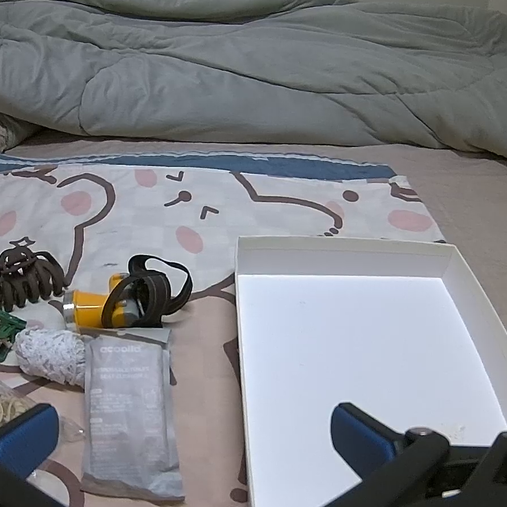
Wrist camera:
Prompt: How far is the grey pouch from where the picture was taken?
Response: 294 mm

Prompt: Can I get the width of the grey pouch?
Response: 65 mm

